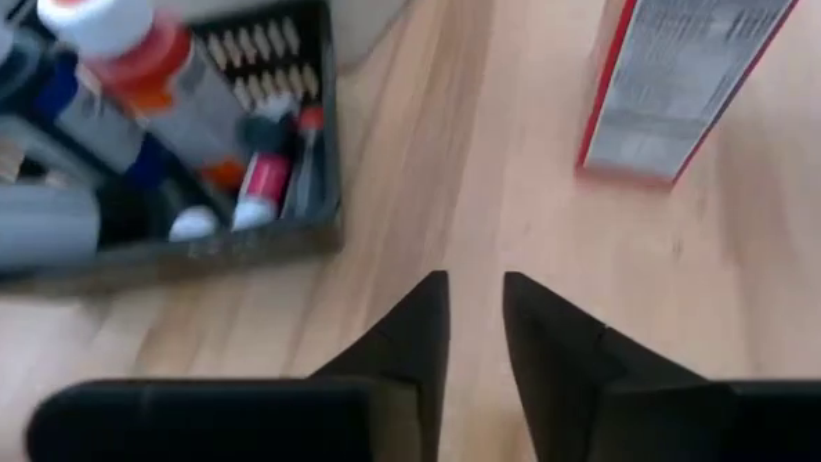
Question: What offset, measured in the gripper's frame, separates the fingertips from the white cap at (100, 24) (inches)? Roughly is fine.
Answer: left by 4 inches, up by 3 inches, forward by 2 inches

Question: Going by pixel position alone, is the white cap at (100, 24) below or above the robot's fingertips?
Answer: above

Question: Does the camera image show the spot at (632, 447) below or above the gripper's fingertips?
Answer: below

